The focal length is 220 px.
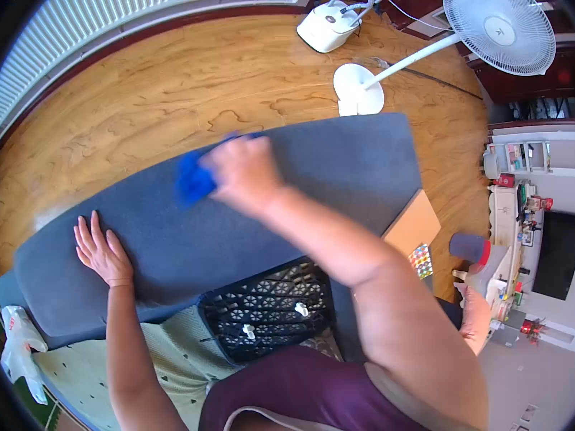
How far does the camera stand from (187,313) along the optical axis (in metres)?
0.531

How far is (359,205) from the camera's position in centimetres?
43.6

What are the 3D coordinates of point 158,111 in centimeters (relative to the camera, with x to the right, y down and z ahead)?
(-61.9, -49.1, 82.7)

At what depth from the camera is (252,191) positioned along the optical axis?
0.325 m

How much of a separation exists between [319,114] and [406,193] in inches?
30.75

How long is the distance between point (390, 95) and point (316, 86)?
61.1 cm

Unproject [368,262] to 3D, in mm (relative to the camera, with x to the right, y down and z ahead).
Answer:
(112, 65, 288)

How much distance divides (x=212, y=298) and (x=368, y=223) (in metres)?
0.423

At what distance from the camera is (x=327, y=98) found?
110.1cm

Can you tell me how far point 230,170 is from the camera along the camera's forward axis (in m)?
0.312

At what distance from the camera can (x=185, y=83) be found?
860 mm

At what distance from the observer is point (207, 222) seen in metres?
0.349

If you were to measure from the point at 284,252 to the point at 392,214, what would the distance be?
0.854ft

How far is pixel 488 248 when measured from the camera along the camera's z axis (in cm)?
153.6

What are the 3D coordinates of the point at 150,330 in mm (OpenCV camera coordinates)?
(-404, 328, 482)

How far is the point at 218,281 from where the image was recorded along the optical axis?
40.3 centimetres

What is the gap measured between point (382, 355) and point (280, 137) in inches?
14.66

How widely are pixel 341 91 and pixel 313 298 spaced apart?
3.681ft
